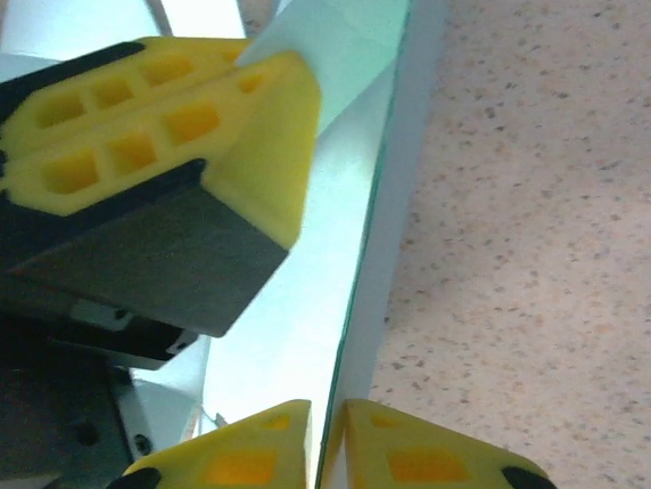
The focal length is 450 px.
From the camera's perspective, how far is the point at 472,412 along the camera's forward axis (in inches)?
7.49

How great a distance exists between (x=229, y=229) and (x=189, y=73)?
37mm

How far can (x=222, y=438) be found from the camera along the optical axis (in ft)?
0.237

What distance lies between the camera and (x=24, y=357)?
84 millimetres

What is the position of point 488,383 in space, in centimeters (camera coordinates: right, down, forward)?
(7.0, 5.9, 18.9)

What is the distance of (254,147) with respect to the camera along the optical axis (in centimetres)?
8.3

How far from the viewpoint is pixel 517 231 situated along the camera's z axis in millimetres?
184

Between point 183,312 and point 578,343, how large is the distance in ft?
0.530

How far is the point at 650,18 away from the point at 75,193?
0.208 metres

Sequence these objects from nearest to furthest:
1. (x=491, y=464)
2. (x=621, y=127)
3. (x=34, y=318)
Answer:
1. (x=491, y=464)
2. (x=34, y=318)
3. (x=621, y=127)

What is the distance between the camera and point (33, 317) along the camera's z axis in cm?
8.4

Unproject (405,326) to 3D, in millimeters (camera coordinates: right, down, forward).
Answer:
(35, 36, 194)

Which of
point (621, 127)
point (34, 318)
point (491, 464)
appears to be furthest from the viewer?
point (621, 127)

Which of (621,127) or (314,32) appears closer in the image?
(314,32)

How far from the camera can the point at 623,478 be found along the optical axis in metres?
0.181

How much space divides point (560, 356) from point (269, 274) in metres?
0.142

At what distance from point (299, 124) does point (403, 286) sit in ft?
0.374

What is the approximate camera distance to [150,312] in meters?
0.092

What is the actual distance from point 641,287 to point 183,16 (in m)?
0.228

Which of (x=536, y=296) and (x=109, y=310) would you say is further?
(x=536, y=296)

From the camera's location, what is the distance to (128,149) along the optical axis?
84 millimetres

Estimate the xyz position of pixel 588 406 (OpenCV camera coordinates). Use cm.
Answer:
(10.9, 6.7, 18.2)

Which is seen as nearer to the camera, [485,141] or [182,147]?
[182,147]
